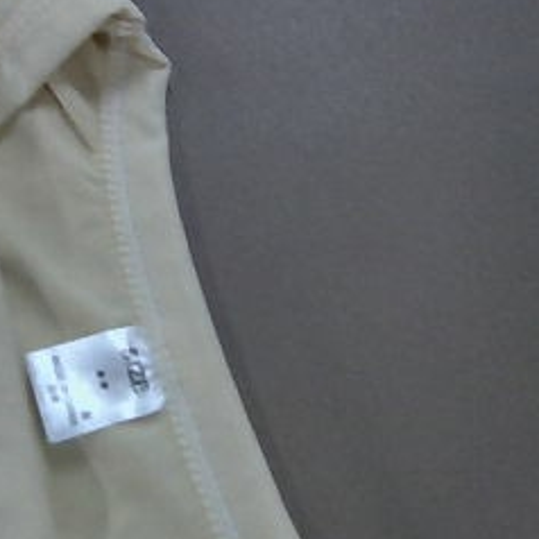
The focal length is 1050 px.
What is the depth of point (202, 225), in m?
0.24
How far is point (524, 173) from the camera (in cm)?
24.9
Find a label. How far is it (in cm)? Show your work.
Pixel: (93, 381)
Edges: (35, 400), (152, 365)
Size in pixels = sqrt((152 - 35)**2 + (400 - 365)**2) = 122 px
Actual size ~ 2.5 cm
Depth = focal length * actual size / size in pixels = 1050 * 2.5 / 122 = 21.5 cm
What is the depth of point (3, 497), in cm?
20.9
